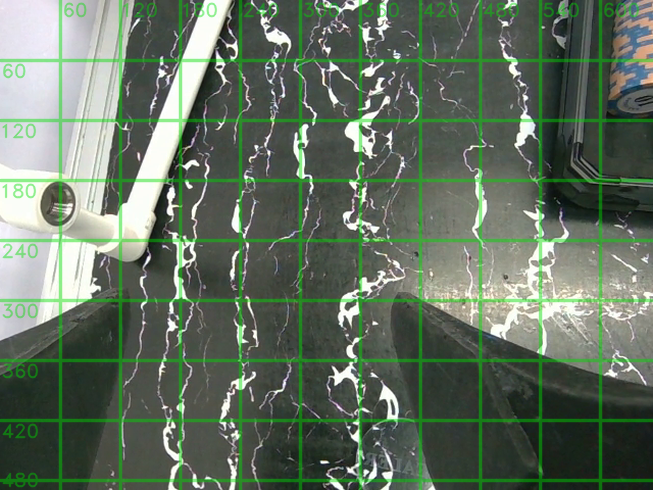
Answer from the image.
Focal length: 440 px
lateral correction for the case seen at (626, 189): right by 0.22 meters
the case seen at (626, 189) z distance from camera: 0.27 meters
